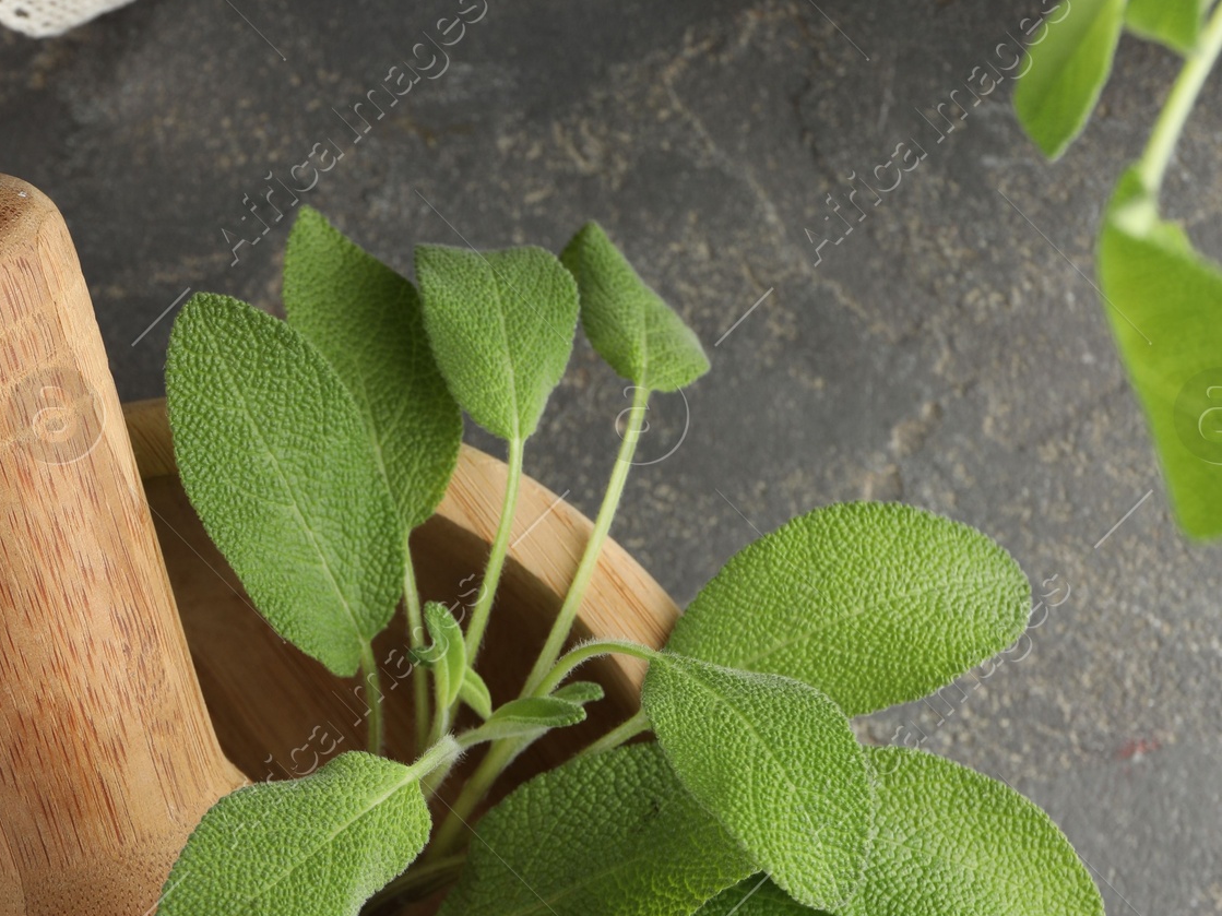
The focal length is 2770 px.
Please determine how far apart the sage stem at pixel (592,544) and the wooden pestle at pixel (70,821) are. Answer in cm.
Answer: roughly 6.5 cm
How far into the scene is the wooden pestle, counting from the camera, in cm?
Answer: roughly 29.2 cm
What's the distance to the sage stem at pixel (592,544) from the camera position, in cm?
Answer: roughly 30.5 cm
